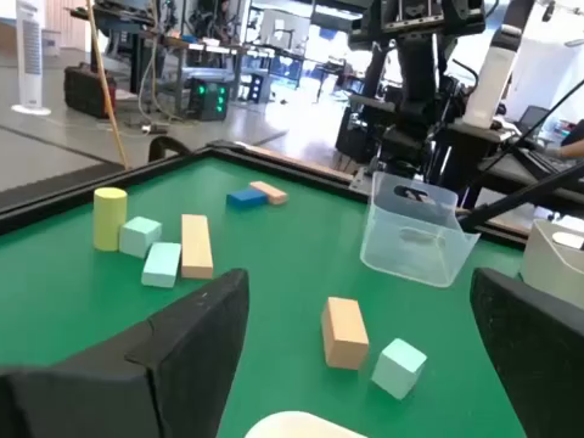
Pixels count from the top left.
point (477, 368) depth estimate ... 14 inches
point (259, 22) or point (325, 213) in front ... point (325, 213)
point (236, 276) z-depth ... 4 inches
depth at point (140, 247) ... 16 inches
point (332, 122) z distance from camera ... 172 inches
